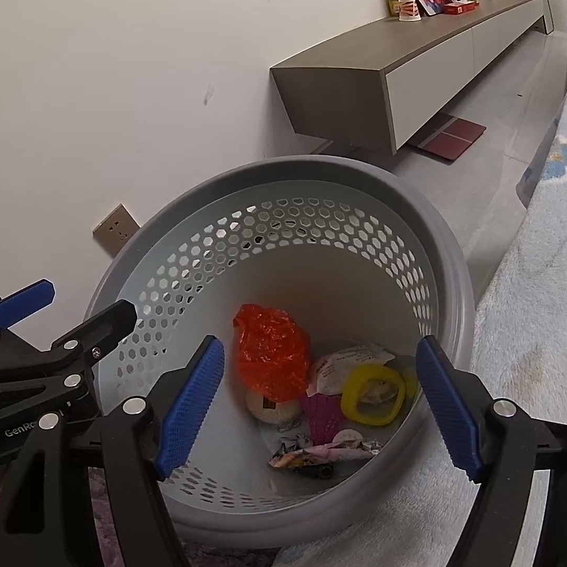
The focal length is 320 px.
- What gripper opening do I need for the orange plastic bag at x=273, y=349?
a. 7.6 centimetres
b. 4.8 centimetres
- a
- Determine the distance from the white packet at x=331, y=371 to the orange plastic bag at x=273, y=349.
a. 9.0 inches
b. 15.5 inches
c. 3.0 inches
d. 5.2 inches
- c
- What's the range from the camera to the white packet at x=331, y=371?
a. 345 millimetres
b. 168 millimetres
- a
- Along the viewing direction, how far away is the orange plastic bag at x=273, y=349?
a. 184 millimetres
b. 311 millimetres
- b
